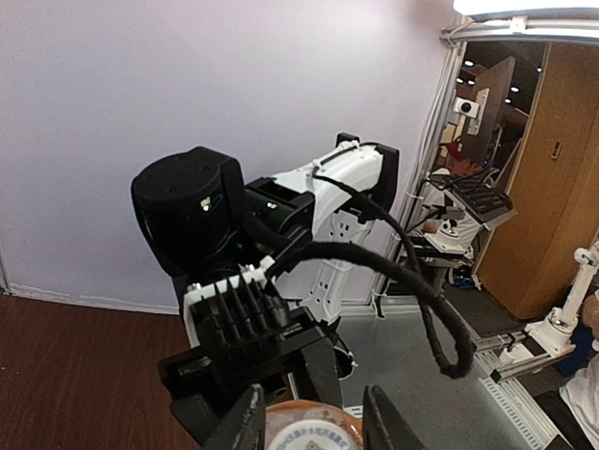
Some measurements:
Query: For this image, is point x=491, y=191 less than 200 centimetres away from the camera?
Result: yes
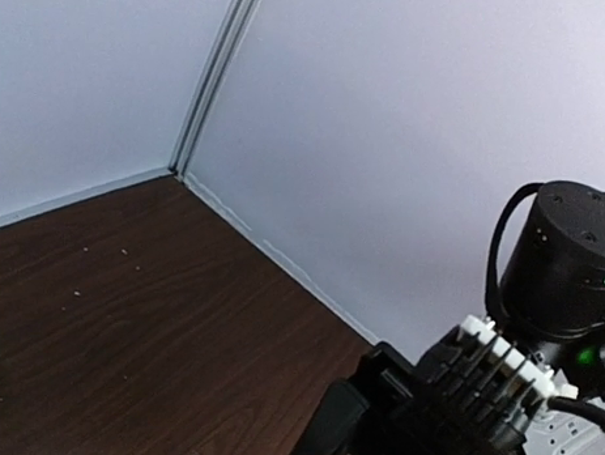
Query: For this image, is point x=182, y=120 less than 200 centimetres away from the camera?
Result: yes
